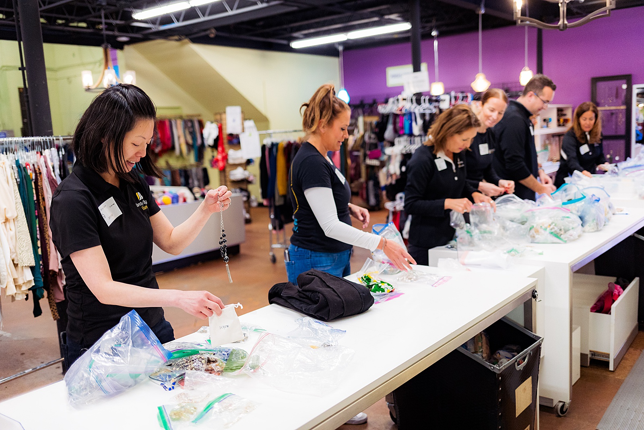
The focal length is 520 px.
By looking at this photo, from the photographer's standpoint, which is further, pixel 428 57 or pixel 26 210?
pixel 428 57

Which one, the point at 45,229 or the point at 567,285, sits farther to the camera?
the point at 45,229

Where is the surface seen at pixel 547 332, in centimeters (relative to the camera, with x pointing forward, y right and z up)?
(265, 115, -60)

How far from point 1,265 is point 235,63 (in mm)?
8473

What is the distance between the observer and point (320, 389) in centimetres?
141

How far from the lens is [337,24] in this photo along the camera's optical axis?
11.1 m

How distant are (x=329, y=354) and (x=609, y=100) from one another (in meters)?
9.26

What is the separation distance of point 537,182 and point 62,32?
333 inches

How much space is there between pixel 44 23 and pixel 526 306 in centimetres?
903

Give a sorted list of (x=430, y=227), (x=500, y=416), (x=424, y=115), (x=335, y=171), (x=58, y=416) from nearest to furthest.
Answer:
(x=58, y=416) → (x=500, y=416) → (x=335, y=171) → (x=430, y=227) → (x=424, y=115)

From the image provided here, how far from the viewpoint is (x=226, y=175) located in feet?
35.3

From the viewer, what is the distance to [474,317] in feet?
6.30

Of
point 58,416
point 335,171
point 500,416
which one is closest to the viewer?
point 58,416

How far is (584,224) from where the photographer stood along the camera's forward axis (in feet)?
10.5

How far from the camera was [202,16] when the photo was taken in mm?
9305

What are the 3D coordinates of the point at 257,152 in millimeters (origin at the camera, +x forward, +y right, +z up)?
(7539, -935, 897)

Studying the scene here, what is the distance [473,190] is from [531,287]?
1146 mm

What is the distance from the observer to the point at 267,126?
468 inches

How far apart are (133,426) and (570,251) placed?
235 cm

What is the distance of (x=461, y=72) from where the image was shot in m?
11.7

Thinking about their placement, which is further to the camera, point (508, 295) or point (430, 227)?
point (430, 227)

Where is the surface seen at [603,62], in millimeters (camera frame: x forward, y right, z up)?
(9016, 4872, 2640)

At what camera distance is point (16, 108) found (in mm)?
4664
